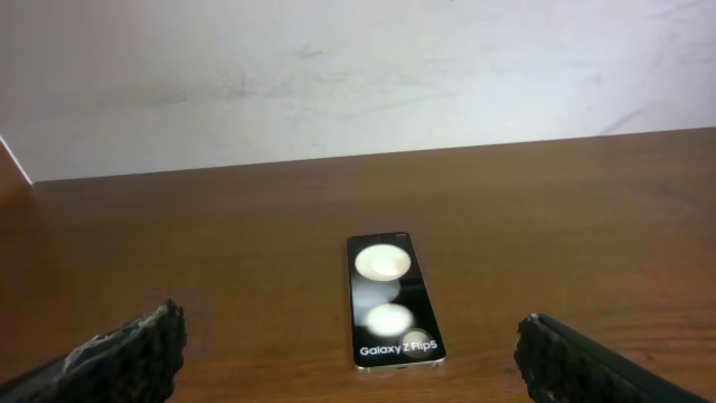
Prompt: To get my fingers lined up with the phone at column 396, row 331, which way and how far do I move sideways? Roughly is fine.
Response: right 0.03 m

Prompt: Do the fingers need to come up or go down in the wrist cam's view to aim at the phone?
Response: down

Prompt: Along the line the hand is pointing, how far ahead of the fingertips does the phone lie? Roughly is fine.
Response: 0.15 m

